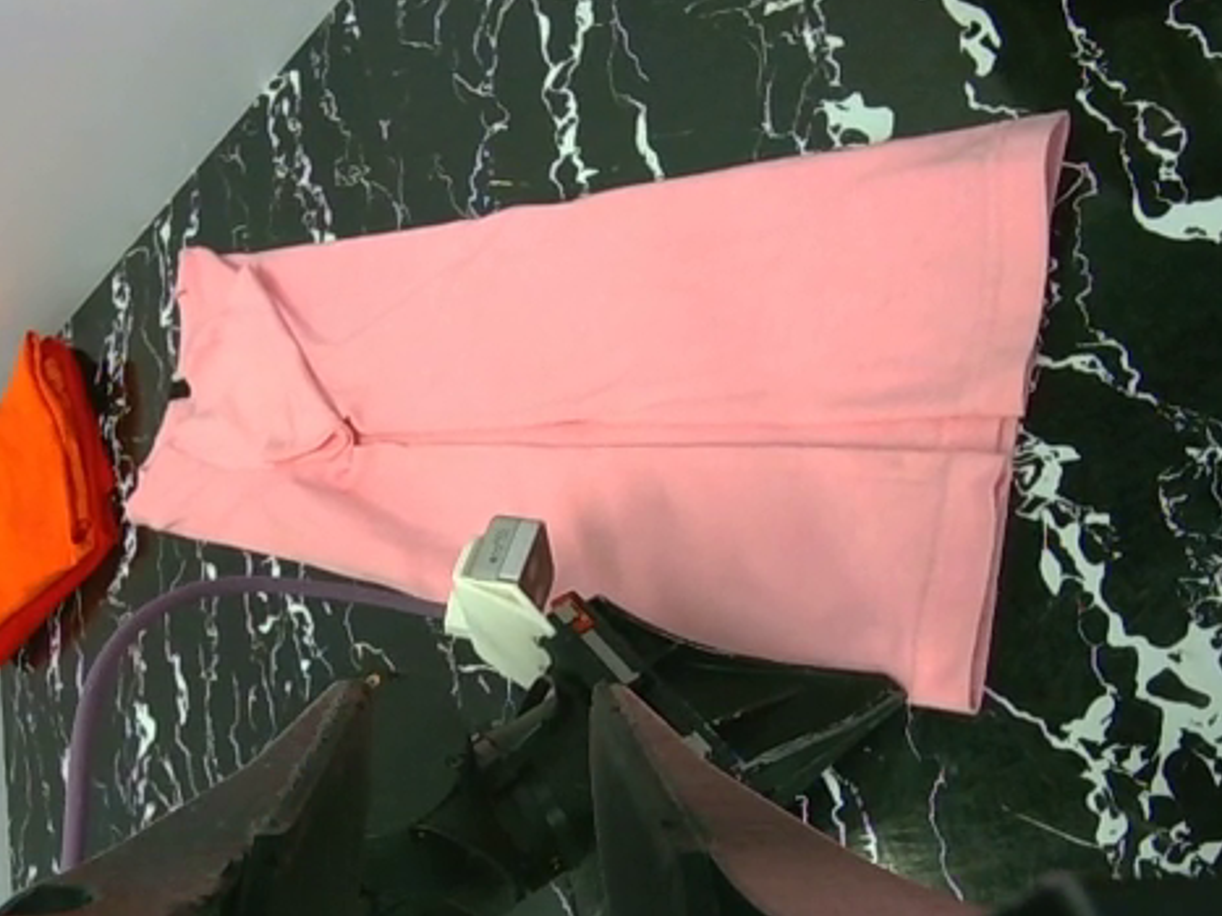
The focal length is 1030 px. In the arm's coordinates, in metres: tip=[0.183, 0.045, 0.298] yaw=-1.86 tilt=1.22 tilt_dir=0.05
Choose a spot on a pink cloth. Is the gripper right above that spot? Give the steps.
Pink cloth: at (749, 375)
Spot straight below the gripper: (1048, 751)
Offset right in the image ~ -0.101 m
Offset up in the image ~ 0.166 m
Image right, in the arm's axes = (cos(yaw), sin(yaw)) = (cos(-1.86), sin(-1.86)) = (-0.285, -0.958)
Image up, in the arm's axes = (-sin(yaw), cos(yaw)) = (0.958, -0.285)
Move = offset right * image right + offset up * image up = -0.101 * (-0.285, -0.958) + 0.166 * (0.958, -0.285) = (0.188, 0.049) m
Goal = tip + move = (0.183, 0.045) + (0.188, 0.049) = (0.371, 0.094) m
Length of the move = sqrt(0.188**2 + 0.049**2) = 0.194 m
Lined up (within 0.02 m)? 0.194 >= 0.02, so no
